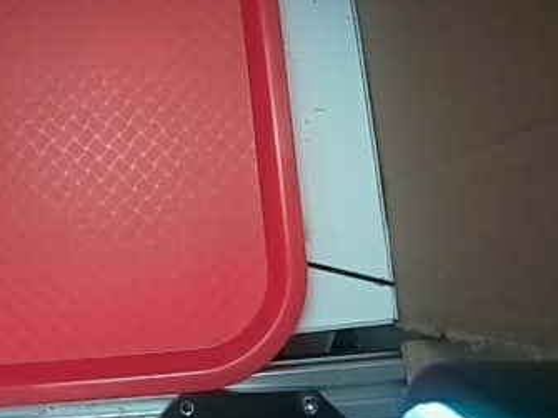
How far does the camera sit from the red tray at (275, 227)? I need it in m. Number only. Answer: 0.315
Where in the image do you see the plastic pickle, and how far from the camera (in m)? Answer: No plastic pickle in view.
